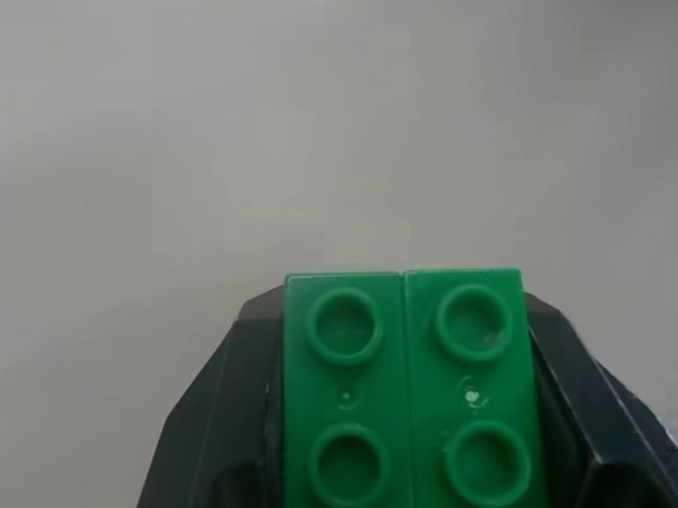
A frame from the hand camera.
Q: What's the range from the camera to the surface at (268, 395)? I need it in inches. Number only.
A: 2.5
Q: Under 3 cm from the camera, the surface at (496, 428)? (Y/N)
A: N
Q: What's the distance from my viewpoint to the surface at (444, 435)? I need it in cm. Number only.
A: 6.7
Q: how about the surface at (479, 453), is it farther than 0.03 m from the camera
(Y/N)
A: Y
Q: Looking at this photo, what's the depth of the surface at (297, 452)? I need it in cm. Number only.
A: 6.7
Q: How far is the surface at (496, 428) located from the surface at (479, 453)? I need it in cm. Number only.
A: 0.4
